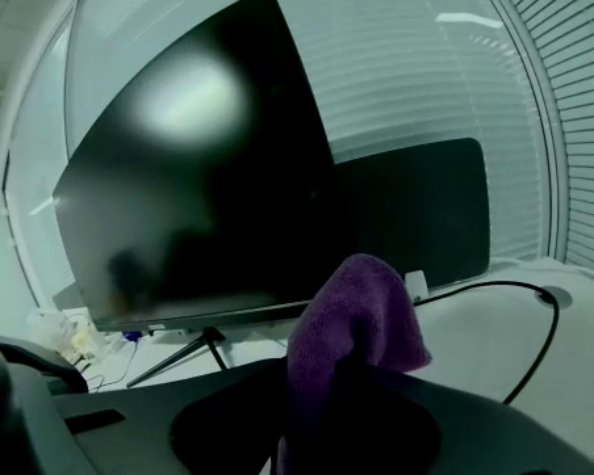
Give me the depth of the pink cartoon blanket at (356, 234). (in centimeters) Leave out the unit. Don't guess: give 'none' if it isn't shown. none
Find the cloth. Give the pixel, then the depth in centimeters. Don't guess: give 'none' if it isn't shown. (354, 310), 8.4 centimeters
What's the camera's distance to the spot at (394, 133) (centimeters)? Leave out the unit. 29.0
